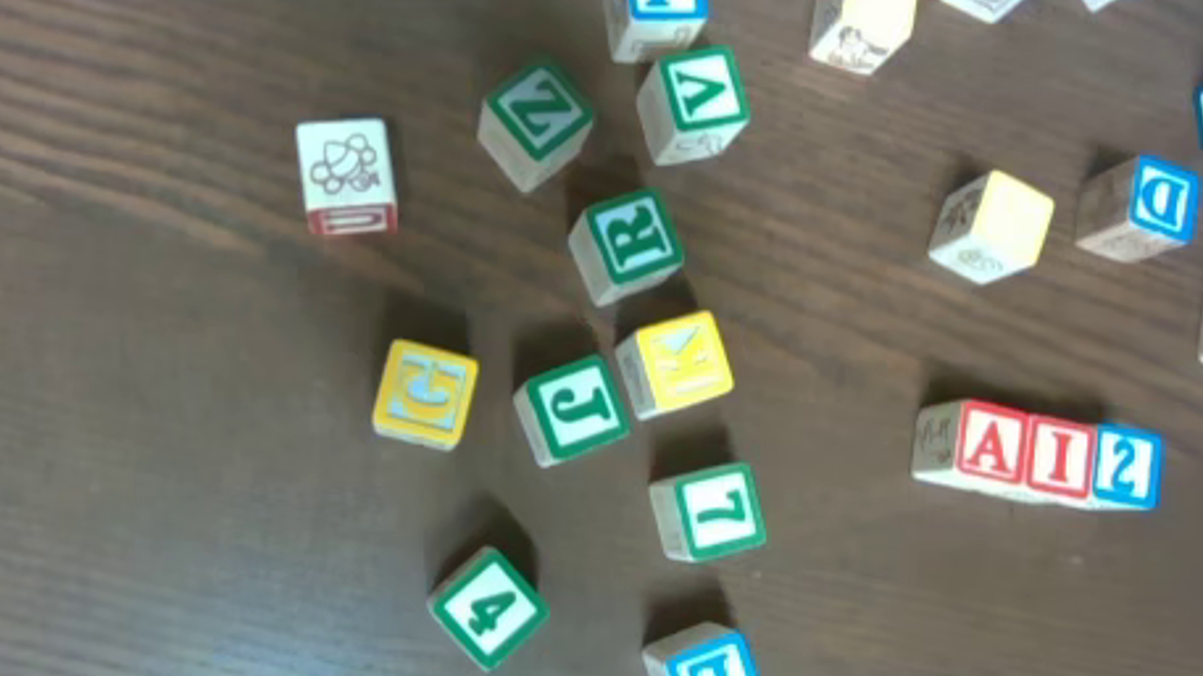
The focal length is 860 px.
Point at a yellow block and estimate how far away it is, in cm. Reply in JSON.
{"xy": [430, 377], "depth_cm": 28.7}
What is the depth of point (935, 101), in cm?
36.4
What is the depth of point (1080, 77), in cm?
37.9
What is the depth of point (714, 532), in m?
0.302
